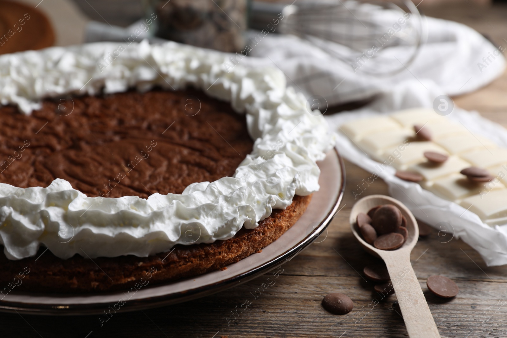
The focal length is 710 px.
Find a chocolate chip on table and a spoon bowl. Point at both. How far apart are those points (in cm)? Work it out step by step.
Chocolate chip on table: at (337, 303), depth ~ 34.6 cm
Spoon bowl: at (380, 201), depth ~ 40.0 cm
Offset in the image plane ~ 5.6 cm
Depth offset = 40.0 - 34.6 = 5.4 cm
Straight-line distance = sqrt(offset in the image plane**2 + depth offset**2) = sqrt(5.6**2 + 5.4**2) = 7.8 cm
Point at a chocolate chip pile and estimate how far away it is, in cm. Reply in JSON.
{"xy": [383, 227], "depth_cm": 37.7}
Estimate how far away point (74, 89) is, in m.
0.448
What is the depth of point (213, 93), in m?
0.453
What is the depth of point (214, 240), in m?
0.334
